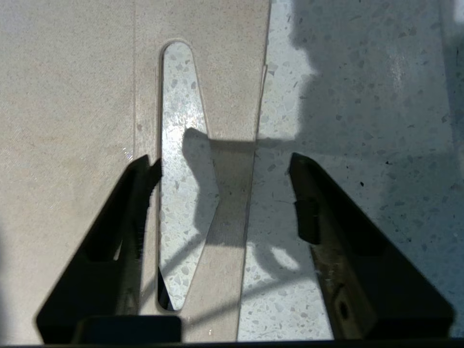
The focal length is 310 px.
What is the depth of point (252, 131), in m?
0.153
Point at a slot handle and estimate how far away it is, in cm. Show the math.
Location: (180, 159)
Opposite edges: (187, 290), (190, 51)
Span in the image = √((190 − 187)² + (290 − 51)²) = 239 px
Actual span ≈ 13.0 cm
Depth = focal length × actual span / span in the image = 310 × 13.0 / 239 = 16.9 cm
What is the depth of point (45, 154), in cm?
17.4
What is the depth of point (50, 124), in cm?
16.9
